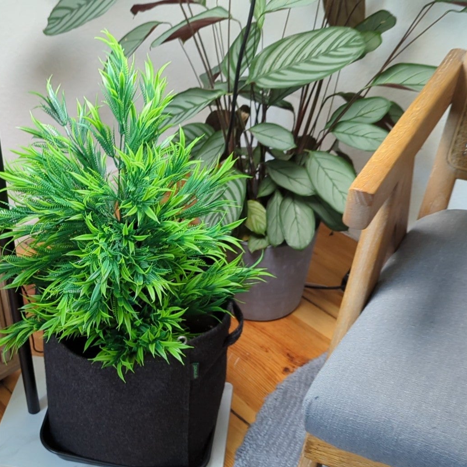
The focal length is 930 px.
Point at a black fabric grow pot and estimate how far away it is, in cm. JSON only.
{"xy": [139, 404], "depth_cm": 115.7}
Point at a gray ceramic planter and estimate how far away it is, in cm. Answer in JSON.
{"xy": [277, 286], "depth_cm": 150.7}
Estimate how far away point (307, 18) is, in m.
1.569
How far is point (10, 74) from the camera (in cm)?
151.7
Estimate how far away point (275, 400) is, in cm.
142.0
